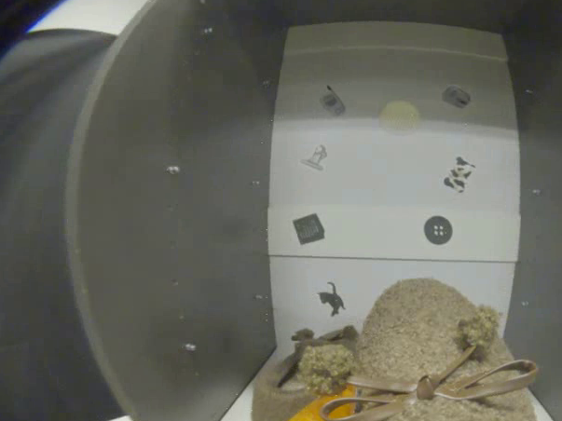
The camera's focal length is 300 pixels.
- depth from camera for the point at <264, 147>
(Unit: inches)
- Approximately 15.2 inches
- From where this photo was taken, how far away is the point at <123, 330>? (Unit: inches)
- Approximately 6.5 inches
- What depth does the camera see the point at <295, 200> at? (Unit: inches)
- Approximately 15.5 inches
- The point at <537, 65> is how far from the camera? (Unit: inches)
- Approximately 9.0 inches
